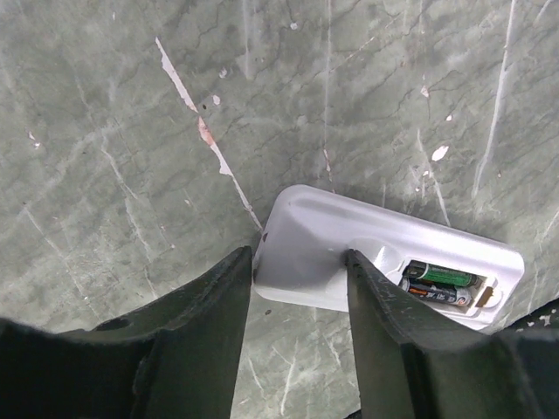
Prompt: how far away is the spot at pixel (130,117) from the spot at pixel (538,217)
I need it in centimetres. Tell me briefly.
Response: Straight line: 20.0 cm.

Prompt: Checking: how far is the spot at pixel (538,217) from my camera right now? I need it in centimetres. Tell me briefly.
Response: Somewhere near 18.8 cm.

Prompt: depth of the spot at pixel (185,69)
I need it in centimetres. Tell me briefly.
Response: It's 12.7 cm away.

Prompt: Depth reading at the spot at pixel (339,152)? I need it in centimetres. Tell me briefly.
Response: Maybe 15.0 cm.

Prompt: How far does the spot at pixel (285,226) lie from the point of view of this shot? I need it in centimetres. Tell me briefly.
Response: 14.1 cm, roughly.

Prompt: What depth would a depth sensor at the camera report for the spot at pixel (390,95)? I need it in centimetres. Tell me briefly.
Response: Roughly 14.5 cm.

